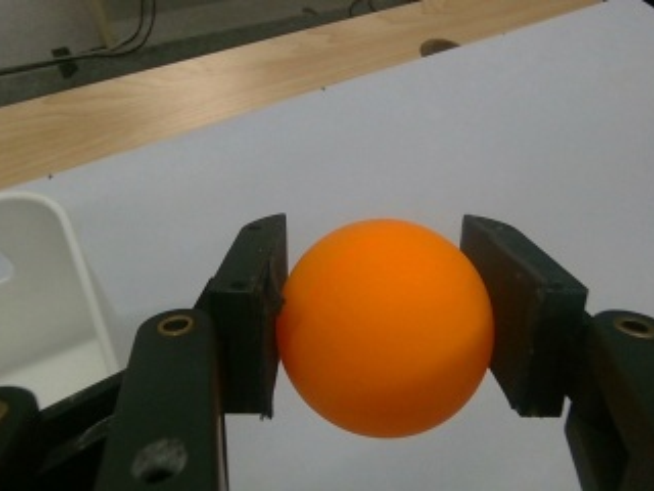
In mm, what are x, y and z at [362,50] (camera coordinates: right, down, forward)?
(34, -185, 420)

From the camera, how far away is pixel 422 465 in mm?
212

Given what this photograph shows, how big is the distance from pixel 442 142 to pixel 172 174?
19.4cm

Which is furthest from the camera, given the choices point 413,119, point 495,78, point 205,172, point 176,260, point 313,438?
point 495,78

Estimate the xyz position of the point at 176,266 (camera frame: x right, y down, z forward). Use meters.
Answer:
(-0.087, 0.012, 0.258)

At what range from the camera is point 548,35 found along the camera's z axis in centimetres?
42.4

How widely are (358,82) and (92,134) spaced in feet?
0.682

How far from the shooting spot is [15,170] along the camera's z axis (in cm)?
30.8

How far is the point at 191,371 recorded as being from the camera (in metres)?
0.062

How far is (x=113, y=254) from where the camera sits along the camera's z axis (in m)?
0.259

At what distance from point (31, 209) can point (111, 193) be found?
0.414 ft

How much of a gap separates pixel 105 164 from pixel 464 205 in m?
0.242

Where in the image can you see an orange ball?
(383, 326)

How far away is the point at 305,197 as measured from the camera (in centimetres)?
29.2

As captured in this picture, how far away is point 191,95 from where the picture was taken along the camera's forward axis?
0.363 meters

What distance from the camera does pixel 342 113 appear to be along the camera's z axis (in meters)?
0.338

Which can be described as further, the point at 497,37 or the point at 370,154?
the point at 497,37

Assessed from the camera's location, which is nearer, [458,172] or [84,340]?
[84,340]
